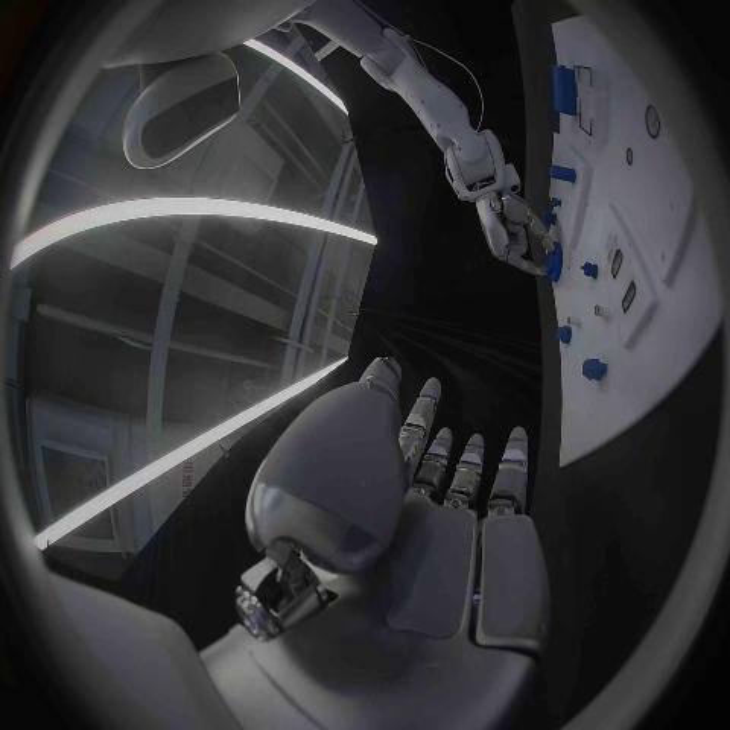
Order the surface at <309, 306> and the surface at <207, 276> by distance to the camera: which is closest? -> the surface at <207, 276>
Checking: how far is the surface at <216, 280> from my camera right now? Give it in cm. -> 174 centimeters
Depth reading at the surface at <330, 306>? Give it in cm. -> 277 centimeters
How far is the surface at <207, 276> from the surface at <309, 306>? Give it in cm. -> 129 centimeters
What's the straight distance from the surface at <216, 280> over to the surface at <330, 306>? Give it in cm. -> 147 centimeters
